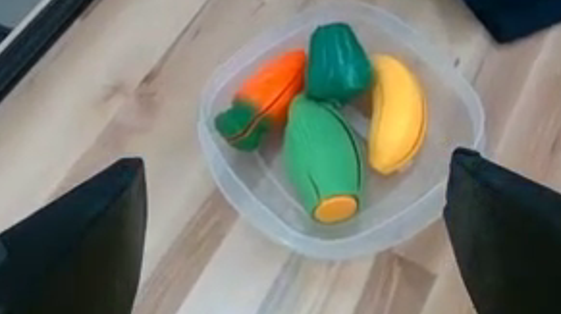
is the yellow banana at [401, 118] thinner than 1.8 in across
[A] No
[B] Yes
[B] Yes
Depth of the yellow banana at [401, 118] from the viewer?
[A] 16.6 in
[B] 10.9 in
[A] 16.6 in
